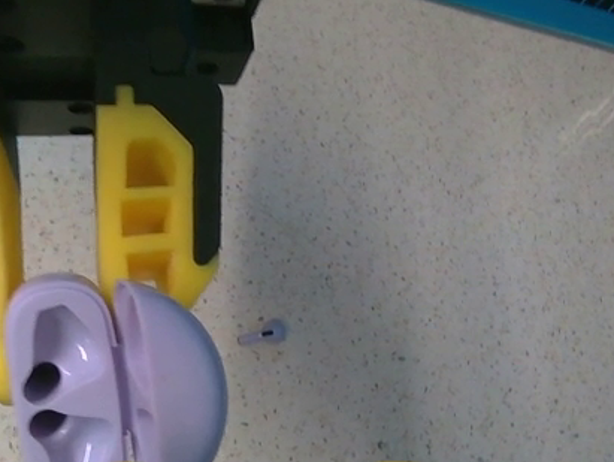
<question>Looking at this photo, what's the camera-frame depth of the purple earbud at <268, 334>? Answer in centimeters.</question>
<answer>38.6 cm.</answer>
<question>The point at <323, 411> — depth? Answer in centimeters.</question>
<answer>38.1 cm.</answer>
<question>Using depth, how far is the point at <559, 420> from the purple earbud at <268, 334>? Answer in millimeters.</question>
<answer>227 mm.</answer>
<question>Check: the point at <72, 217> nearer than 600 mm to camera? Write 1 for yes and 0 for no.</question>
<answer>1</answer>
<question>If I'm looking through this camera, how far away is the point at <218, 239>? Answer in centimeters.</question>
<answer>12.7 cm.</answer>
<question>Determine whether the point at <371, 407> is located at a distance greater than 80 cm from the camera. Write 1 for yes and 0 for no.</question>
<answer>0</answer>
